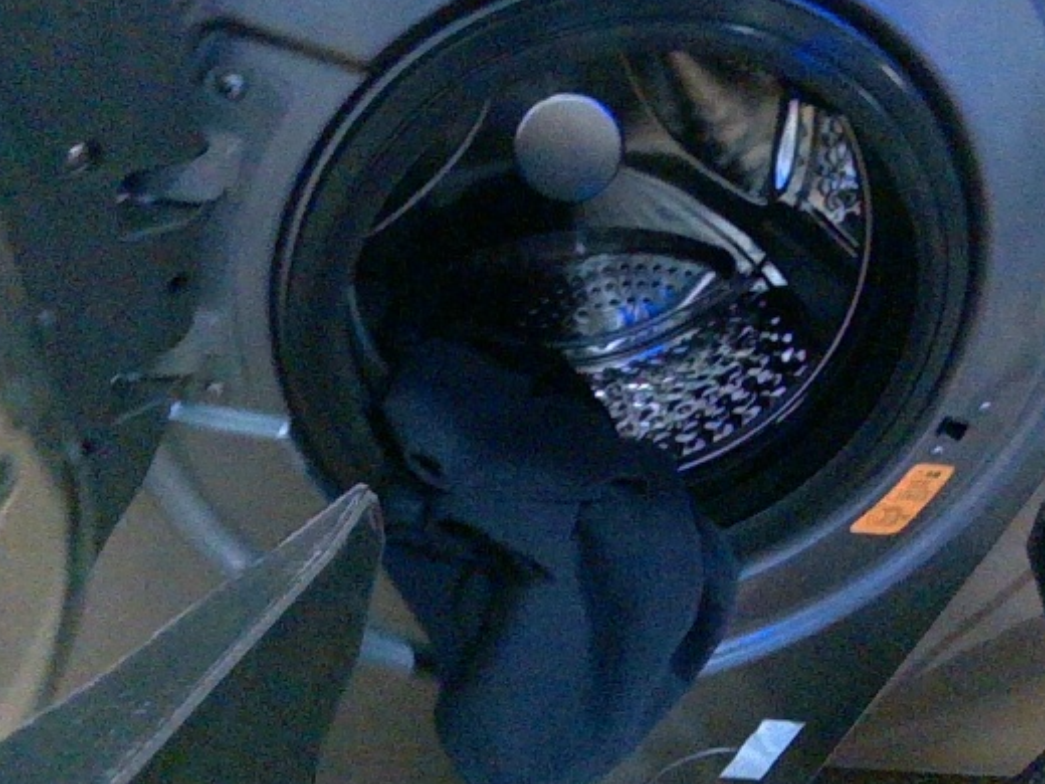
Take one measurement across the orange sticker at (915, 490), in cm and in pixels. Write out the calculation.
True size ≈ 6.4 cm
Edge pixels: (871, 533), (942, 465)
Size in the image = sqrt((942 - 871)^2 + (533 - 465)^2) = 98 px
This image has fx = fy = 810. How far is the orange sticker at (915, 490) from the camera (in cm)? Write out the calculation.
Distance from the camera = focal length * true size / size in the image = 810 * 6.4 / 98 = 52.9 cm
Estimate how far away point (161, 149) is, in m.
0.271
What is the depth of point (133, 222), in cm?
27.5
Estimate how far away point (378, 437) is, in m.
0.431
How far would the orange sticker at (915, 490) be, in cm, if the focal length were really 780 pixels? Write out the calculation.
Distance from the camera = focal length * true size / size in the image = 780 * 6.4 / 98 = 50.9 cm
